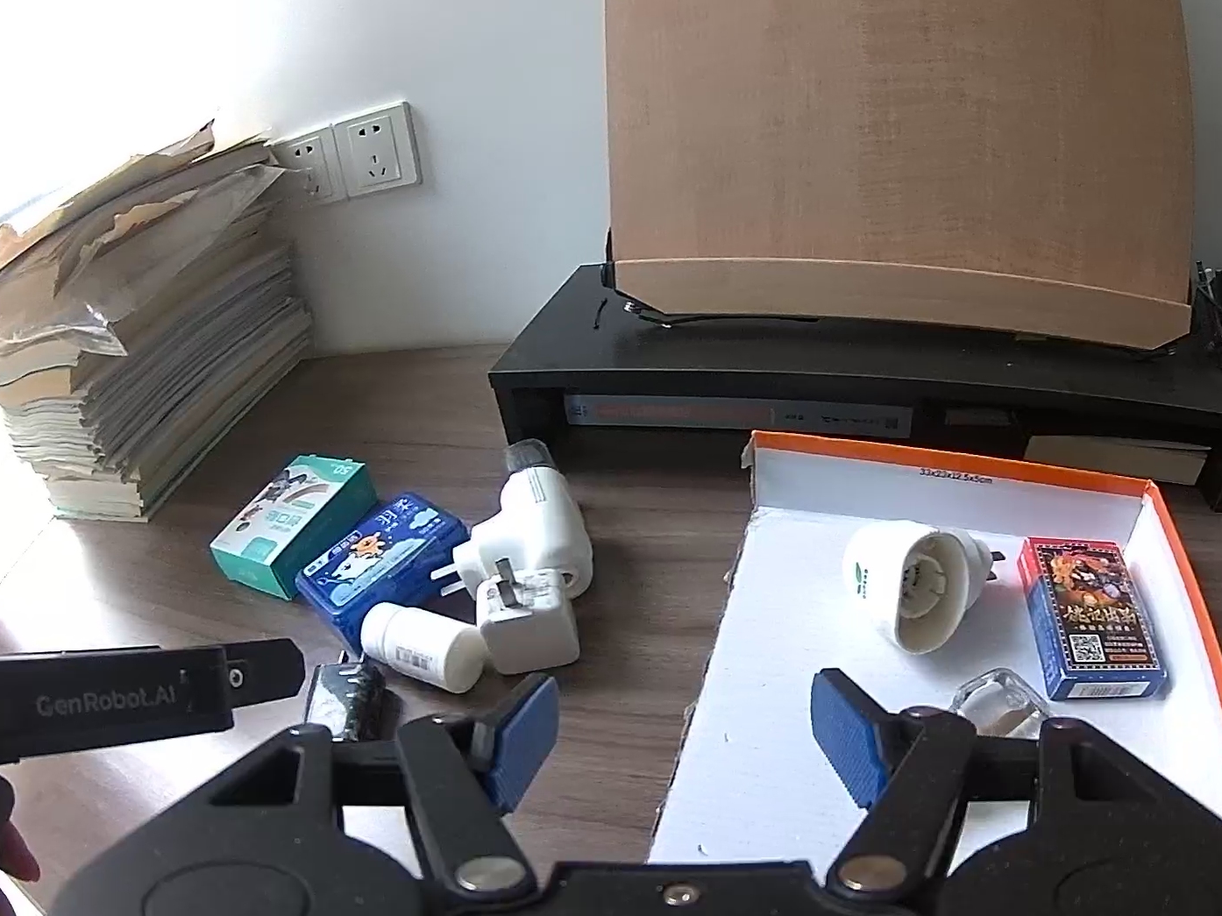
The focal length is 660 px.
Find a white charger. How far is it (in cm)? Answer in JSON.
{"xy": [529, 631], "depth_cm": 27.5}
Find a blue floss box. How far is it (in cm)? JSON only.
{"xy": [387, 560], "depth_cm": 31.4}
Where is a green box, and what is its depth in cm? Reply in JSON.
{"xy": [319, 496], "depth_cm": 36.5}
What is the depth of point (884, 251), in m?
0.356
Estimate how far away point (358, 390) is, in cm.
54.6
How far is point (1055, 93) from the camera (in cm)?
28.4
